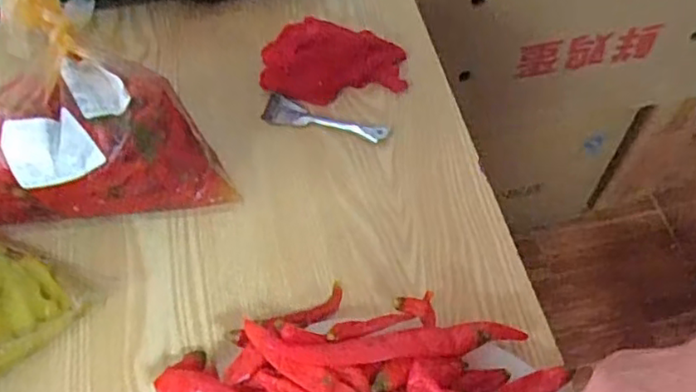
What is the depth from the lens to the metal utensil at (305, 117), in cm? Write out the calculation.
Edge pixels: (265, 105), (384, 141)
True size across the line of sight ~ 11.6 cm
Size in the image = sqrt((384 - 265)**2 + (141 - 105)**2) = 124 px
Focal length ~ 650 px
Depth = focal length * true size / size in the image = 650 * 11.6 / 124 = 60.8 cm
